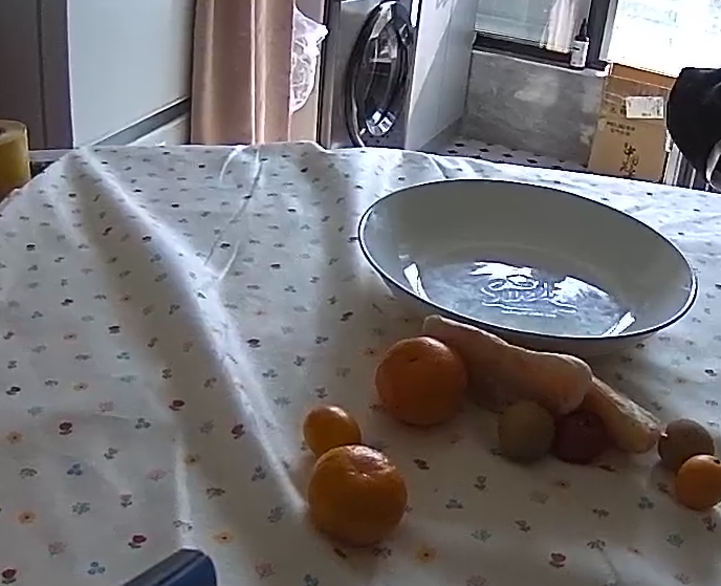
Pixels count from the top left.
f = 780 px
Estimate the camera's range to the flowered cloth at 118,344.
(1) 419 millimetres
(2) 225 millimetres
-> (1) 419 millimetres
Assess if the spot at 689,581 is at a larger distance from the camera than the empty white plate at 527,260.
(1) Yes
(2) No
-> (2) No
So how far away from us is the spot at 49,207 in this picture?
(1) 552 millimetres
(2) 1067 millimetres
-> (1) 552 millimetres
How much farther off is the spot at 536,17 than the spot at 249,129?
(1) 749 millimetres
(2) 375 millimetres
(3) 1494 millimetres
(4) 2983 millimetres
-> (3) 1494 millimetres
Give the depth of the spot at 51,347 relative to the camera.
(1) 264 millimetres
(2) 411 millimetres
(3) 170 millimetres
(4) 109 millimetres
-> (2) 411 millimetres
depth of the spot at 639,25
(1) 2793 millimetres
(2) 1475 millimetres
(3) 5289 millimetres
(4) 10015 millimetres
-> (1) 2793 millimetres
From where this photo was taken, how far away is the spot at 455,320?
(1) 687 millimetres
(2) 392 millimetres
-> (2) 392 millimetres
